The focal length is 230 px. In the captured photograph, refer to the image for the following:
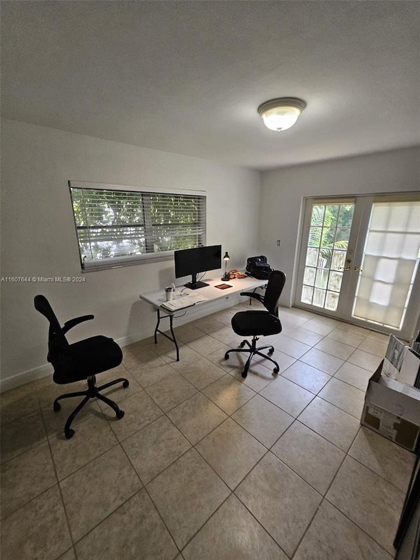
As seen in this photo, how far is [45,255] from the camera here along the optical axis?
218 cm

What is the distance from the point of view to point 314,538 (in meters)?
1.19

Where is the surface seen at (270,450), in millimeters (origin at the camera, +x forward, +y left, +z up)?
(1629, -438, -1231)

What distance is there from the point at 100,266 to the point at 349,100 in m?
2.63

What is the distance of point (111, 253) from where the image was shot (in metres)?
2.62

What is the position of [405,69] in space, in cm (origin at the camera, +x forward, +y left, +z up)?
(120, -104, 112)

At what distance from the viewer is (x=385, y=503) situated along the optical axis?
52.6 inches

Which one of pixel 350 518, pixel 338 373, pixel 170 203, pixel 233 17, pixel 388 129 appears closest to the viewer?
pixel 233 17

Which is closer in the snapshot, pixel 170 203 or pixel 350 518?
pixel 350 518

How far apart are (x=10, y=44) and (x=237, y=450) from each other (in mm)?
2630

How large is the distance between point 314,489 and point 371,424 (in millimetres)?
759

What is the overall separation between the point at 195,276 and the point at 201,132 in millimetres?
1688

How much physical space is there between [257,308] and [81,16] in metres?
3.73

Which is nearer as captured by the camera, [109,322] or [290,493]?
[290,493]

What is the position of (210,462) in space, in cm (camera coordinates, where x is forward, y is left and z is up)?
(155, 0, -125)

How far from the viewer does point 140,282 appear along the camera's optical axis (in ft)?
9.50

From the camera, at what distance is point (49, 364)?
2.38 meters

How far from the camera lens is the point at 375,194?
3.01 m

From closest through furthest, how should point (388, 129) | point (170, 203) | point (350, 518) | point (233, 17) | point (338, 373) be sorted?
1. point (233, 17)
2. point (350, 518)
3. point (388, 129)
4. point (338, 373)
5. point (170, 203)

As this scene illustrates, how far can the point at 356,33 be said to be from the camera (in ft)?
3.21

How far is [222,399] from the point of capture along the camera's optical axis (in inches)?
81.8

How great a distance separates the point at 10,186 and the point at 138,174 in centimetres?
120

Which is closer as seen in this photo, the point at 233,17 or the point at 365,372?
the point at 233,17
